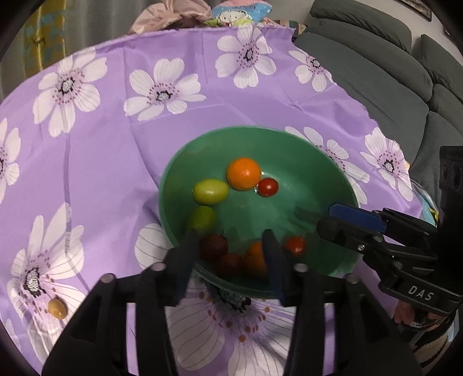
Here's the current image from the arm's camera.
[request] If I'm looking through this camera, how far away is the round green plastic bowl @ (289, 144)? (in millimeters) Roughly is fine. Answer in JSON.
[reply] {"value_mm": 230}
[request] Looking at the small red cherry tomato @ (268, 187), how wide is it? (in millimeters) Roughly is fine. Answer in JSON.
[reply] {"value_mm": 28}
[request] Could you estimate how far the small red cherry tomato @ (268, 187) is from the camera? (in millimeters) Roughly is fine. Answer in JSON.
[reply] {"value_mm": 235}
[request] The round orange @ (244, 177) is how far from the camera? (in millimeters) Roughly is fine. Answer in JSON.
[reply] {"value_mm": 229}
